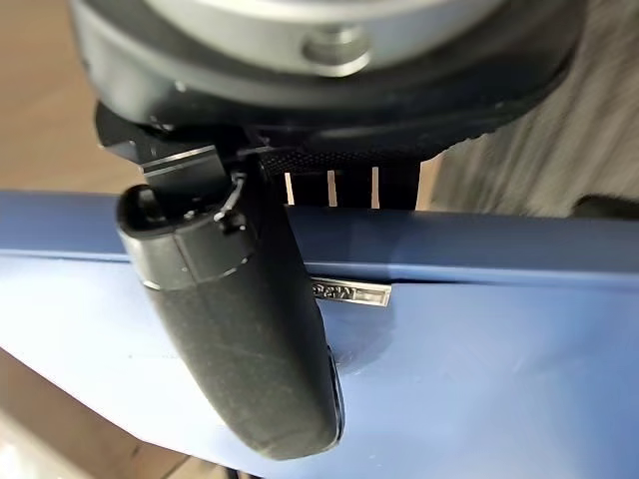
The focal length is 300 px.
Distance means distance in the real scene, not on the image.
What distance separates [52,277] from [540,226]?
0.172 meters

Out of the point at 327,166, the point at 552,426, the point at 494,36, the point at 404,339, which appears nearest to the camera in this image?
the point at 494,36

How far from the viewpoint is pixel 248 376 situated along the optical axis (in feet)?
0.229

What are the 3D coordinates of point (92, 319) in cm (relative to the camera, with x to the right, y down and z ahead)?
(-8.4, 2.6, 11.2)

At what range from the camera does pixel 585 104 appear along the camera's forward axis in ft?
1.616

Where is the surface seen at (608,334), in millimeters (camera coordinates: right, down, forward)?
(86, 25, 89)

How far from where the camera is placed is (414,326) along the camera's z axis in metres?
0.096

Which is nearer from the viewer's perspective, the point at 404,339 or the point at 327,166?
the point at 327,166

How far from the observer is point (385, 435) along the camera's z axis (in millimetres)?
143

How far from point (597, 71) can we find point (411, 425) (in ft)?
2.051

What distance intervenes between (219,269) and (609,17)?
0.671 m

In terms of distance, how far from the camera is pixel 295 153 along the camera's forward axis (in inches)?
2.79

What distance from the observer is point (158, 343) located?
11.4cm

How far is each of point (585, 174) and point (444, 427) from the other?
2.030 ft

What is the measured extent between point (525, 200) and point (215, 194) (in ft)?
2.366

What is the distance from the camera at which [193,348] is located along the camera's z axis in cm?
6.6

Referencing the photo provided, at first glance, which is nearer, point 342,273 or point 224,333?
point 224,333

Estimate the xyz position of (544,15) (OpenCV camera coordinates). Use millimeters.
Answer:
(35, -36, 46)

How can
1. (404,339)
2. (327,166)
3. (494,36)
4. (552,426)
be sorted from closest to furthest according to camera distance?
1. (494,36)
2. (327,166)
3. (404,339)
4. (552,426)

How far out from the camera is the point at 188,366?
71mm

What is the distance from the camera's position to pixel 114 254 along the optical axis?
0.332 ft

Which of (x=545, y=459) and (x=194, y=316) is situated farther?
(x=545, y=459)

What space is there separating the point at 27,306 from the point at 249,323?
11.2 cm
